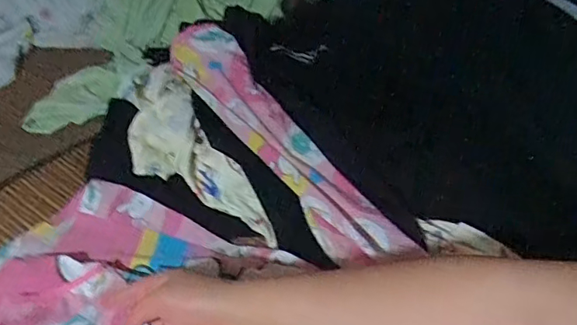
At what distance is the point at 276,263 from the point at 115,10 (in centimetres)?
60.6

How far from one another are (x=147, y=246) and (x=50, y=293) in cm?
10.2

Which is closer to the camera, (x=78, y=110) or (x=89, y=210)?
(x=89, y=210)

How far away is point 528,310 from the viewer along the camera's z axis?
0.29 m

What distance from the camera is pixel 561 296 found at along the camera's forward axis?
0.28 meters

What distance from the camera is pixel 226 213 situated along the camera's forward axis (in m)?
0.58

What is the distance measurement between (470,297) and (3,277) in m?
0.42

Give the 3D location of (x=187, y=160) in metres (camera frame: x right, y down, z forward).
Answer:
(-0.112, -0.002, 0.581)

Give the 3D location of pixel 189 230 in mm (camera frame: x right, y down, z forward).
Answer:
(-108, 75, 575)

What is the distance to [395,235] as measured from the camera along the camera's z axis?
0.50 meters

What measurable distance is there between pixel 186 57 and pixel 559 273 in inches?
18.40

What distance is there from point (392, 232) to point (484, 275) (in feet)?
0.58

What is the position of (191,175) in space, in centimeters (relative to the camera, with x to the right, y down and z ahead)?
(-10.8, 1.4, 58.1)

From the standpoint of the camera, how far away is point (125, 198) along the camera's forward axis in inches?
23.03

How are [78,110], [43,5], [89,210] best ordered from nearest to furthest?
1. [89,210]
2. [78,110]
3. [43,5]

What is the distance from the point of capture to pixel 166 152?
58.9cm

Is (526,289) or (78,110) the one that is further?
(78,110)

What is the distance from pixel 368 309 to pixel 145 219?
0.31m

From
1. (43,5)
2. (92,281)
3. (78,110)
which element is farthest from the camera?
(43,5)

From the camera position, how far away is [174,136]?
1.924 ft

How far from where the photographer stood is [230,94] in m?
0.58

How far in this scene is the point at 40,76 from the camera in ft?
2.91

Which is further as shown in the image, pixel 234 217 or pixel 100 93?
pixel 100 93
